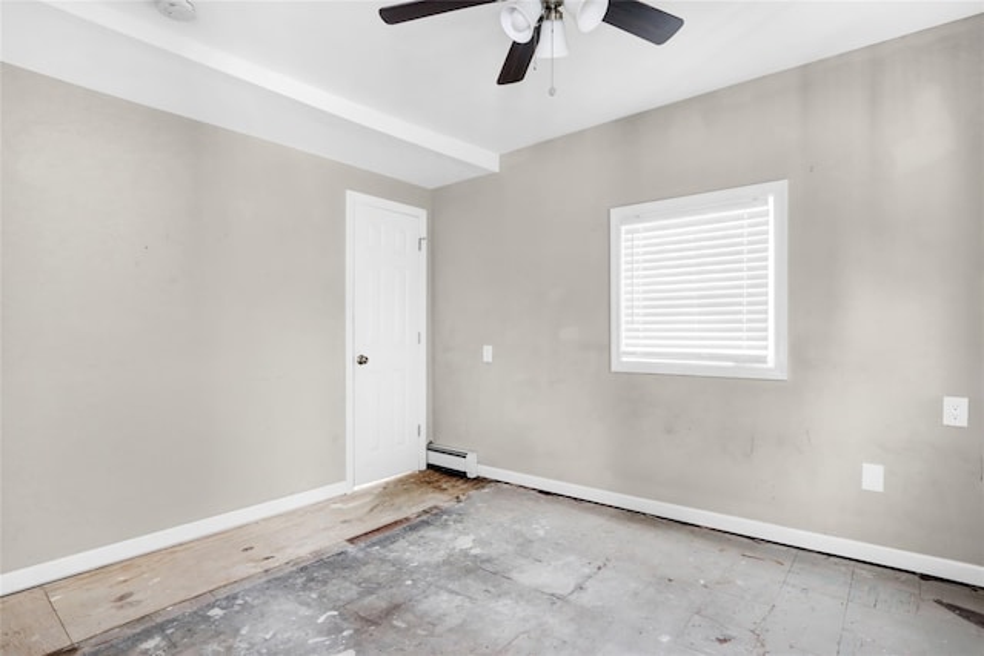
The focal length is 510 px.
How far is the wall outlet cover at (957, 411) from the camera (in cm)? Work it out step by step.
Endpoints: (955, 396), (955, 427)
True span ≈ 14.4 cm
Span in the image = 427 - 396 = 31 px
Distance from the camera = focal length × true span / span in the image = 510 × 14.4 / 31 = 236.9 cm
